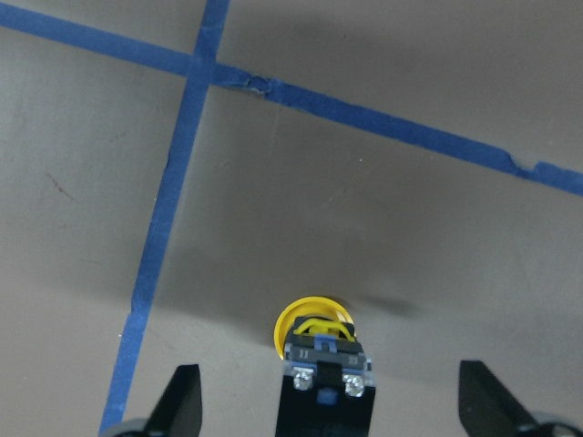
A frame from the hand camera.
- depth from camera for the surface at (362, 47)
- Roughly 189 millimeters from the viewpoint.
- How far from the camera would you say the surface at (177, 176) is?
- It's about 196 millimeters away.
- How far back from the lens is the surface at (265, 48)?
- Looks like 189 millimeters.
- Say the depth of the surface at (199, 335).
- I'd estimate 207 millimeters.
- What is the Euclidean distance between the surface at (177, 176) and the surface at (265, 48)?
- Roughly 70 millimeters.
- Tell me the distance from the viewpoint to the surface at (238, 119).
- 193 millimeters from the camera.
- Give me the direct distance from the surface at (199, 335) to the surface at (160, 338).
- That's roughly 19 millimeters.
